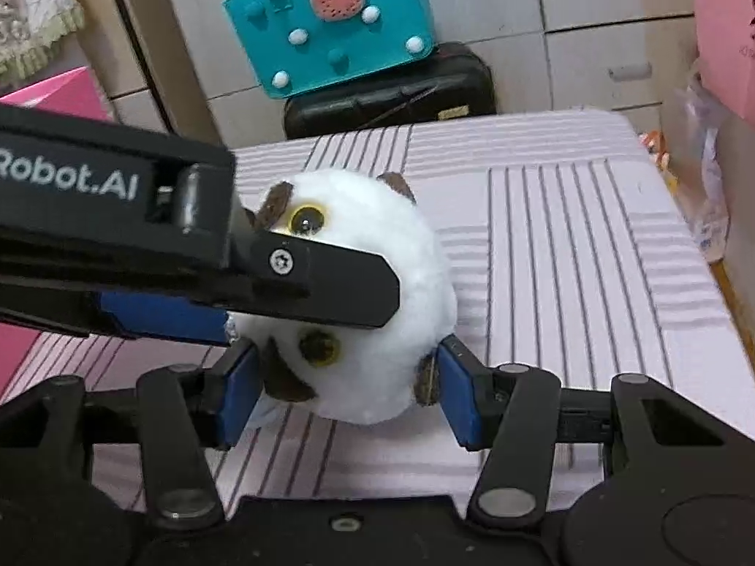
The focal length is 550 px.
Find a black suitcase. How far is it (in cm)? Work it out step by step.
Position in the image: (387, 95)
Edges: (286, 101), (492, 75)
Span in pixels = sqrt((492 - 286)^2 + (101 - 75)^2) = 208 px
Physical span ≈ 34.3 cm
Depth = focal length * physical span / span in pixels = 550 * 34.3 / 208 = 90.7 cm
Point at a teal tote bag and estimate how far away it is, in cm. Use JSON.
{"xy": [331, 11], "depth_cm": 78.8}
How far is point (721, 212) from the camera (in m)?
0.935
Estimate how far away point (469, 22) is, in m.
0.971
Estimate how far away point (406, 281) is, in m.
0.129
